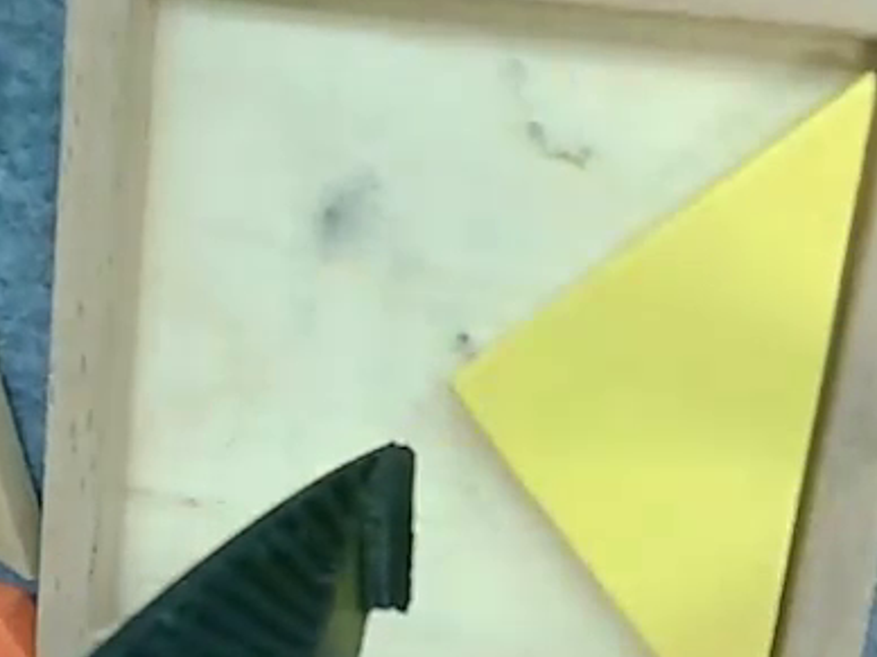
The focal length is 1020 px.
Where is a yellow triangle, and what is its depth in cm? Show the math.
Location: (699, 398)
Edges: (472, 358), (814, 423)
Size in the image = √((814 - 472)² + (423 - 358)²) = 348 px
Real size ≈ 4.6 cm
Distance = focal length × real size / size in the image = 1020 × 4.6 / 348 = 13.5 cm
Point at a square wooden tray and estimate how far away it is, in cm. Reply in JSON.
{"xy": [105, 263], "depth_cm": 14.7}
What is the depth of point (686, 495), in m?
0.137
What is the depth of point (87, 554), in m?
0.154
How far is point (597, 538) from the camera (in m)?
0.140
